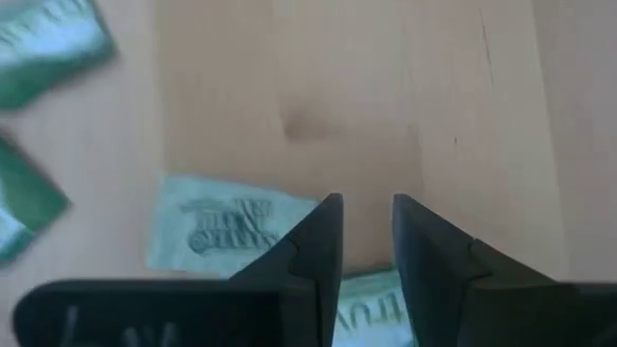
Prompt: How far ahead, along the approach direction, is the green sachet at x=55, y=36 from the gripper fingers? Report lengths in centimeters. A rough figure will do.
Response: 4 centimeters.

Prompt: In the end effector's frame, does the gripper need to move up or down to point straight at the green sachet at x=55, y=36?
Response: Up.

